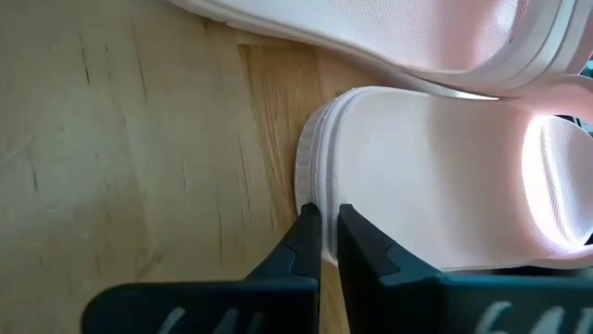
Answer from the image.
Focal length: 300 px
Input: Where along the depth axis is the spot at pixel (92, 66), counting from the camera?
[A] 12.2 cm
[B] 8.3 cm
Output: B
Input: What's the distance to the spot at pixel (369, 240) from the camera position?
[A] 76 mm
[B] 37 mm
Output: A
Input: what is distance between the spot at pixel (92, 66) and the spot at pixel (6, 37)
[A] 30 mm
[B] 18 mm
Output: B
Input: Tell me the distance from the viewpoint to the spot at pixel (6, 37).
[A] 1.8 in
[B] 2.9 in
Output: B
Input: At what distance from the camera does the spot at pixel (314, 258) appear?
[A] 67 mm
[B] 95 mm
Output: A
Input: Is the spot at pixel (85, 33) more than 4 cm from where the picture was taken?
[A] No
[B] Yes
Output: B
